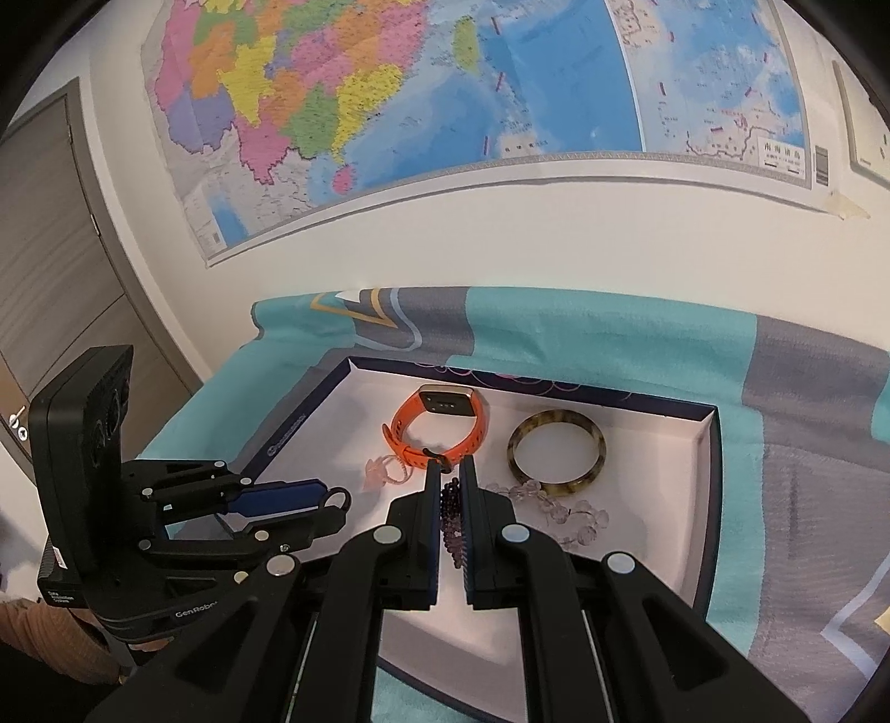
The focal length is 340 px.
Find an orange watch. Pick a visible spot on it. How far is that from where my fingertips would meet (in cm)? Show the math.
Where the fingertips would meet: at (449, 478), depth ≈ 12.9 cm
Orange watch: at (434, 397), depth ≈ 24.7 cm
Ahead = object depth - fingertip depth = 24.7 - 12.9 = 11.8 cm
Right of the fingertips ≈ -1.0 cm
Down from the fingertips ≈ -2.7 cm
Straight-line distance = √(ahead² + right² + down²) = √(11.8² + (-1.0)² + (-2.7)²) = 12.1 cm
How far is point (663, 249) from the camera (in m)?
0.20
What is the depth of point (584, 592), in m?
0.06
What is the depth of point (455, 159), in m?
0.23
